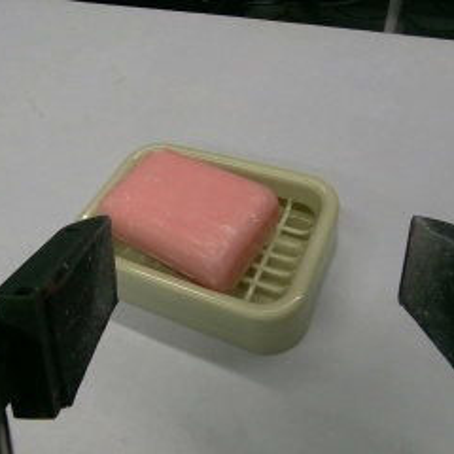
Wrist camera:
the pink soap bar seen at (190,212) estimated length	8 cm
